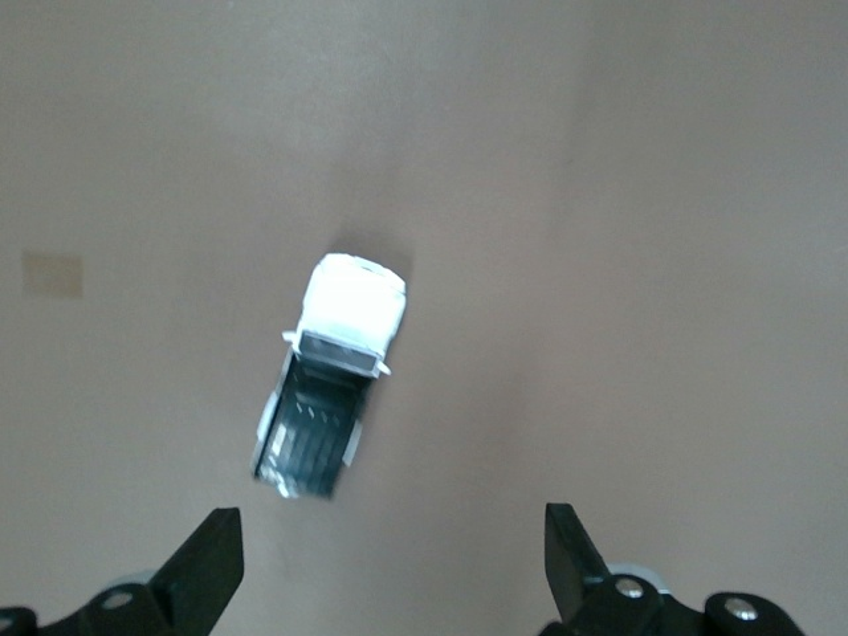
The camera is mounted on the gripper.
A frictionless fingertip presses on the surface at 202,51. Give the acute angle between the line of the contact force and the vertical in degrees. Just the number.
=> 0
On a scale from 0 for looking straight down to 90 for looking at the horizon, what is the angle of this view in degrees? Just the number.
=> 12
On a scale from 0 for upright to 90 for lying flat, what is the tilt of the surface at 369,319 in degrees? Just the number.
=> 75
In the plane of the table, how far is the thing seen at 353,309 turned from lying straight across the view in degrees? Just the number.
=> 66
